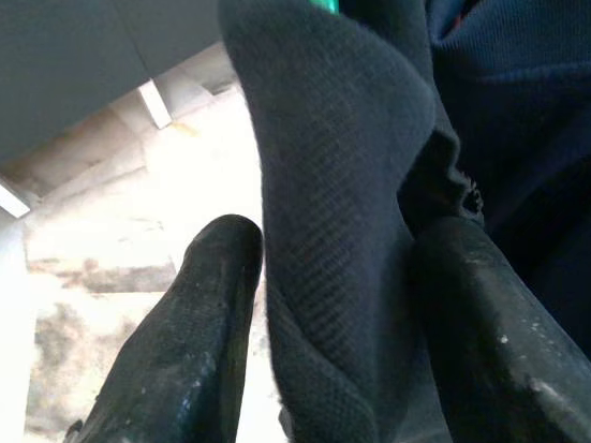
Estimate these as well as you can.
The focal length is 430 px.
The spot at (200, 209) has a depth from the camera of 0.923 m.
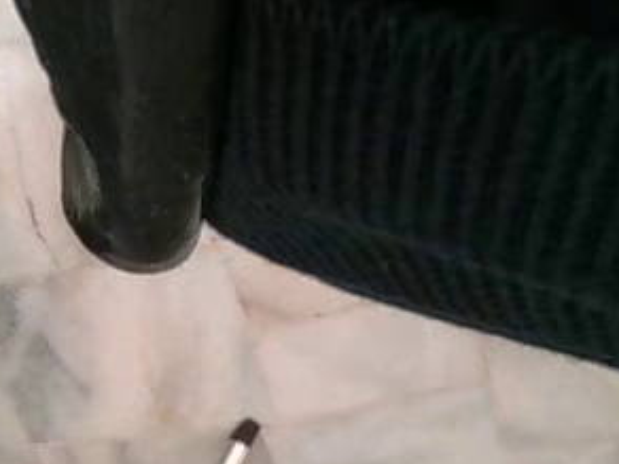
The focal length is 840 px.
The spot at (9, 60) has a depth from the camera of 0.836 m.
